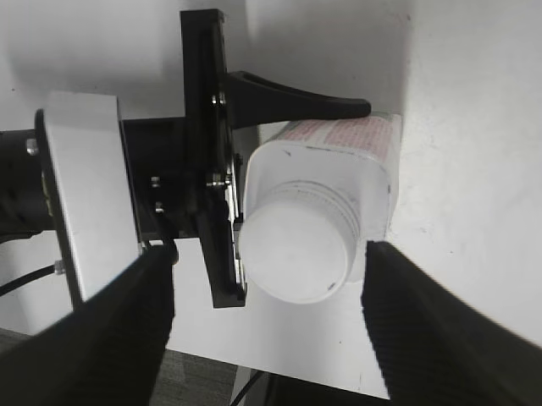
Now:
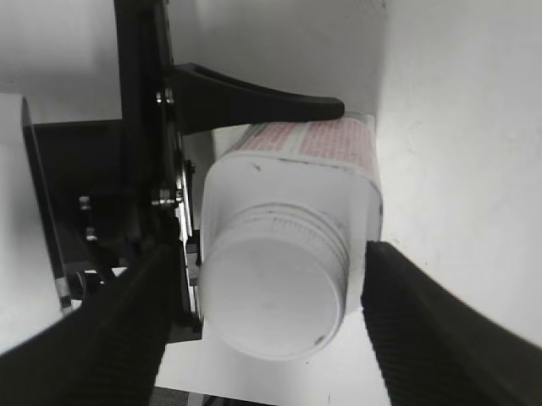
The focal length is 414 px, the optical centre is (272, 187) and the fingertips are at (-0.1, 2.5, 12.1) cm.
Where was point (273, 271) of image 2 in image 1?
[296, 230]
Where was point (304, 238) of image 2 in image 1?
[321, 206]
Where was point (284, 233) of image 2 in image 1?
[305, 202]
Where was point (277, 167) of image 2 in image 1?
[304, 152]
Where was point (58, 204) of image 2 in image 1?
[136, 182]
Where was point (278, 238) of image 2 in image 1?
[300, 206]
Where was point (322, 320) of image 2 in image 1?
[334, 270]
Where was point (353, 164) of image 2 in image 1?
[367, 151]
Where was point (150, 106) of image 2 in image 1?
[207, 106]
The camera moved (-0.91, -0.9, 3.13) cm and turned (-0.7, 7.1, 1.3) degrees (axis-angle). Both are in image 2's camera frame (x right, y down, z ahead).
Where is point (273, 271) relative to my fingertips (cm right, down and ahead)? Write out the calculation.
Match in image 1: (296, 230)
Lens distortion: small
Without the rotation = (296, 230) rotated by (0.7, -7.1, -1.3) degrees = (246, 225)
Parallax in y = 225 - 271 = -46 px
Pixels from centre = 225 - 187 = 38 px
Depth = (focal length * move down - pixels from centre * move ahead) / parallax = (414 * (-0.9) - 38 * 3.13) / (-46) = (-372.6 - 118.94) / (-46) = -491.54 / (-46) = 10.7 cm
Right of the camera = (x - centre x) * depth / focal length = (273 - 272) * 10.7 / 414 = 0.0 cm
Down from the camera = (y - centre y) * depth / focal length = (271 - 187) * 10.7 / 414 = 2.2 cm
From the fingertips = (right, down, depth) - fingertips = (0.0, 2.2, 10.7) - (-0.1, 2.5, 12.1) = (0.1, -0.3, -1.4) cm
Between the fingers? yes
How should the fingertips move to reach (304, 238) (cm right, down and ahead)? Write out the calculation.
Match in image 1: (321, 206)
Lens distortion: small
Without the rotation = (321, 206) rotated by (0.7, -7.1, -1.3) degrees = (270, 200)
Parallax in y = 200 - 238 = -38 px
Pixels from centre = 200 - 187 = 13 px
Depth = (focal length * move down - pixels from centre * move ahead) / parallax = (414 * (-0.9) - 13 * 3.13) / (-38) = (-372.6 - 40.69) / (-38) = -413.29 / (-38) = 10.9 cm
Right of the camera = (x - centre x) * depth / focal length = (304 - 272) * 10.9 / 414 = 0.8 cm
Down from the camera = (y - centre y) * depth / focal length = (238 - 187) * 10.9 / 414 = 1.3 cm
From the fingertips = (right, down, depth) - fingertips = (0.8, 1.3, 10.9) - (-0.1, 2.5, 12.1) = (0.9, -1.2, -1.2) cm
Between the fingers? maybe
